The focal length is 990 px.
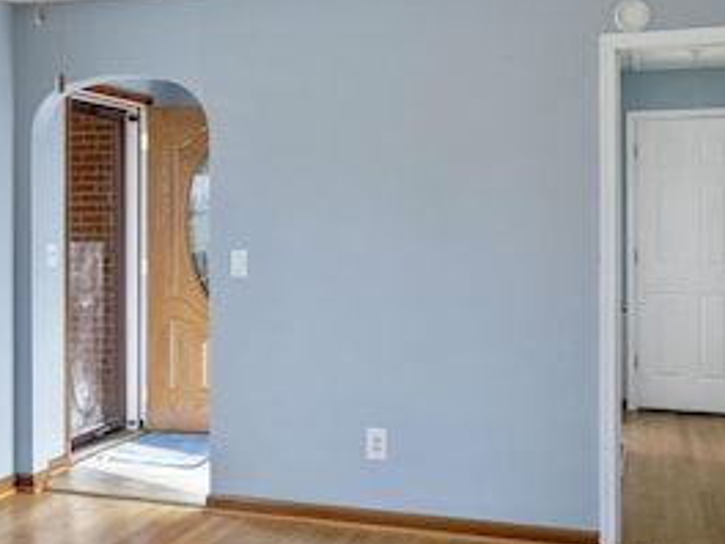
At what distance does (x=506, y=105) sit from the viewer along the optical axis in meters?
4.13

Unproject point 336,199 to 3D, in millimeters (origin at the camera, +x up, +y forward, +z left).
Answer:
(323, 4348, 121)

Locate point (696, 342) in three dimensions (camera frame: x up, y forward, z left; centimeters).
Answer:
(-46, 691, -222)

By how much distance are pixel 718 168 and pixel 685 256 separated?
0.62 meters

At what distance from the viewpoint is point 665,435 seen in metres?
6.26

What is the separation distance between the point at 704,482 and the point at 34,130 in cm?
376

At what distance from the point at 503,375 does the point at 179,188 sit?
2637mm

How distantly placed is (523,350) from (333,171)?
1.11m

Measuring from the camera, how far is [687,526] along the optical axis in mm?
4460

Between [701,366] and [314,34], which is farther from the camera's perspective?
[701,366]

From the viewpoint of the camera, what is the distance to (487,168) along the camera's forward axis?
4.16 meters

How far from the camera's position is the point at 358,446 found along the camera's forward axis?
438 centimetres

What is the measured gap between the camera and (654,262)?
6.96 m

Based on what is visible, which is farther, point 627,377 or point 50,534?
point 627,377

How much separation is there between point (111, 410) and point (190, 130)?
5.87 ft

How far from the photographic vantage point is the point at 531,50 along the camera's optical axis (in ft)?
13.4

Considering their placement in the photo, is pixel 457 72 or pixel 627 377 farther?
pixel 627 377

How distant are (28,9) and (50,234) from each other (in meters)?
1.12

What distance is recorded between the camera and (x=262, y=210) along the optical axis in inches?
175

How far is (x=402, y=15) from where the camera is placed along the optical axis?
4219mm

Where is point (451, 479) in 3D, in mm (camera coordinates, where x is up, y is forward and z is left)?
(-867, 4272, -365)
